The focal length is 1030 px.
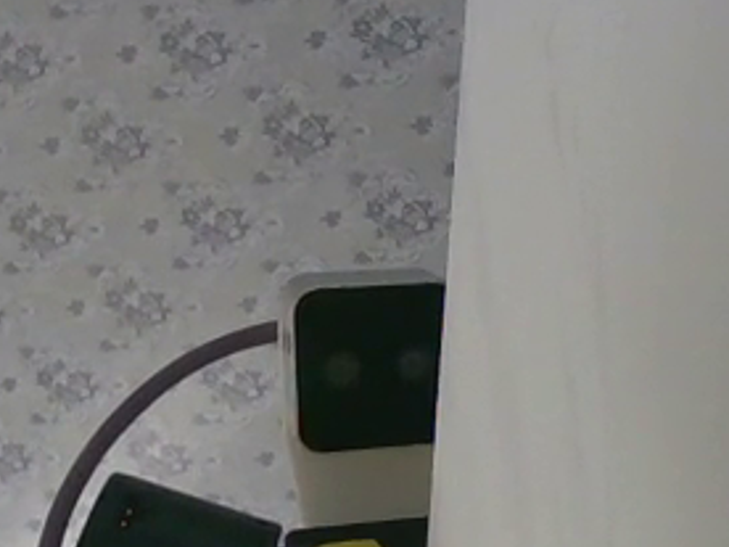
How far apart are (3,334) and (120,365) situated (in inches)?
3.57

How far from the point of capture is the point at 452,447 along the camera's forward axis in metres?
0.173

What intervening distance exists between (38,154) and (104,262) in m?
0.086

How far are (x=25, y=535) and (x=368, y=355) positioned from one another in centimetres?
63.5

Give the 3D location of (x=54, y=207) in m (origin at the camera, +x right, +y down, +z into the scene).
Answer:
(-0.215, -0.045, 0.730)

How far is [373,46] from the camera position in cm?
66.2

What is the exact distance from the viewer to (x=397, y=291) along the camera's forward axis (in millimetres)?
248

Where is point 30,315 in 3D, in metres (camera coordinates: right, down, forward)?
(-0.240, 0.031, 0.753)

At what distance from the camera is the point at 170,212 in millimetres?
715

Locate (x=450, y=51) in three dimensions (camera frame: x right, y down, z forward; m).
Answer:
(0.054, -0.138, 0.653)

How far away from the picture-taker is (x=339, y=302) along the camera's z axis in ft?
0.805

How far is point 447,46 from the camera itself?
653 millimetres

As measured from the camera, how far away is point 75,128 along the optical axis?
2.343ft

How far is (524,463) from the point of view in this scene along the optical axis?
149mm

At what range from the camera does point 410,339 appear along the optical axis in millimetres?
250

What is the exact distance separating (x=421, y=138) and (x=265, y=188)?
111 mm
